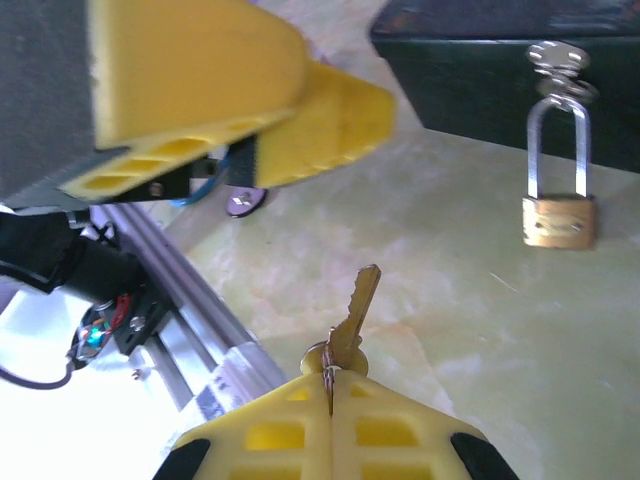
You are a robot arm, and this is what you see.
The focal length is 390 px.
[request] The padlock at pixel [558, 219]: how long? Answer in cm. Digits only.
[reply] 7.2
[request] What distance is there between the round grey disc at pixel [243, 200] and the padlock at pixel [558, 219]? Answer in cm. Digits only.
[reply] 26.4
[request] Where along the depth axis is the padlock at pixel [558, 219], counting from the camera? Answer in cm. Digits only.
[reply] 18.8
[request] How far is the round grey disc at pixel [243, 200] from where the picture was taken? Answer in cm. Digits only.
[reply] 36.9
